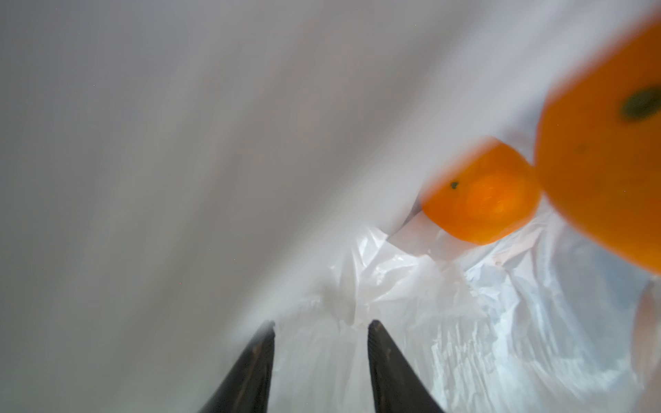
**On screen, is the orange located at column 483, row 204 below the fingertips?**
No.

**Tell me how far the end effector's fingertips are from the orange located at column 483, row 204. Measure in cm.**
12.8 cm.

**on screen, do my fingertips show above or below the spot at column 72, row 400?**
Above.

